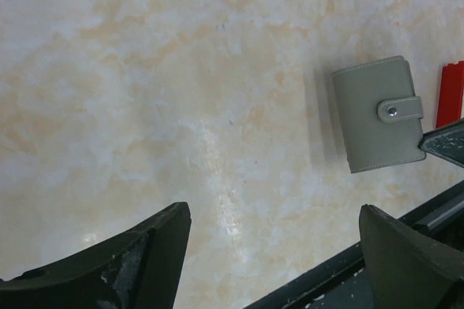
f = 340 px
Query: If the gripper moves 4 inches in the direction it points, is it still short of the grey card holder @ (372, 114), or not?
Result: Yes
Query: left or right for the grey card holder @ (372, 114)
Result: right
